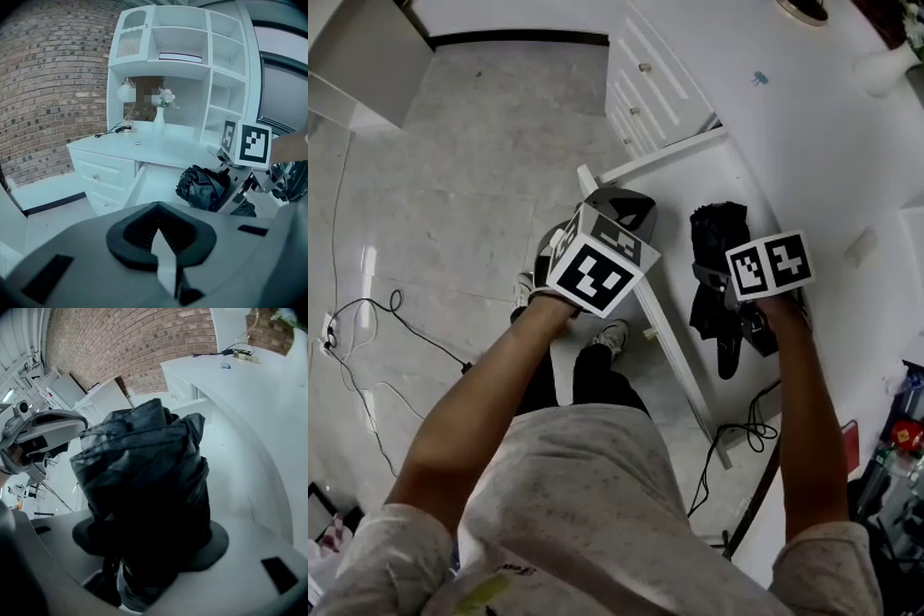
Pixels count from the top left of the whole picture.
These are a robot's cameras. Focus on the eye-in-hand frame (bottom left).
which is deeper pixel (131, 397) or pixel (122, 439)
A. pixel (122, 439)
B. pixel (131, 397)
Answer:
B
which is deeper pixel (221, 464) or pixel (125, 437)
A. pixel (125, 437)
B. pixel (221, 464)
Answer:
B
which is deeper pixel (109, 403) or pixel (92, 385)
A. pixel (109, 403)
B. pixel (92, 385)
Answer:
B
